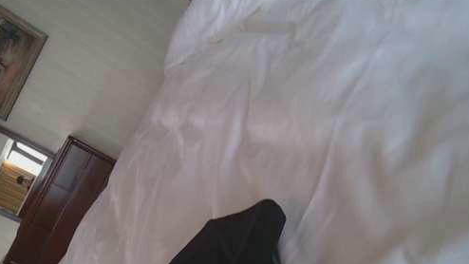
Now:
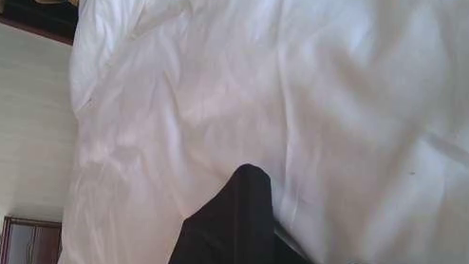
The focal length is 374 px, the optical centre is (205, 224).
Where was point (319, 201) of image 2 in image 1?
[314, 256]
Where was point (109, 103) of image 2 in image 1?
[196, 79]
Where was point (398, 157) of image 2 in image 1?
[380, 253]
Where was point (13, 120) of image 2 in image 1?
[109, 49]
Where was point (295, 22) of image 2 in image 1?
[359, 103]
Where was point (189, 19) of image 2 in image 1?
[288, 45]
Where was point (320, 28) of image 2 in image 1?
[374, 120]
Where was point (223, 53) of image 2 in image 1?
[298, 95]
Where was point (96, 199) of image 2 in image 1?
[151, 160]
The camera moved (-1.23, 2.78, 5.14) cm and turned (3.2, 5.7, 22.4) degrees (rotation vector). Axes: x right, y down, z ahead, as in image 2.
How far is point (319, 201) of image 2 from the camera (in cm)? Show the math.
In image 1: (314, 256)
Lens distortion: small
Without the rotation = (314, 256) rotated by (-3.2, -5.7, -22.4) degrees = (284, 240)
Parallax in y = 240 - 201 = 39 px
Pixels from centre = 240 - 224 = 16 px
Depth = (focal length · move down - pixels from centre · move ahead) / parallax = (374 · 2.78 - 16 · 5.14) / 39 = (1039.72 - 82.24) / 39 = 957.48 / 39 = 24.6 cm
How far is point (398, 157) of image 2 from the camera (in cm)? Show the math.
In image 1: (380, 253)
Lens distortion: small
Without the rotation = (380, 253) rotated by (-3.2, -5.7, -22.4) degrees = (339, 213)
Parallax in x = 339 - 398 = -59 px
Pixels from centre = 339 - 205 = 134 px
Depth = (focal length · move right - pixels from centre · move ahead) / parallax = (374 · (-1.23) - 134 · 5.14) / (-59) = (-460.02 - 688.76) / (-59) = -1148.78 / (-59) = 19.5 cm
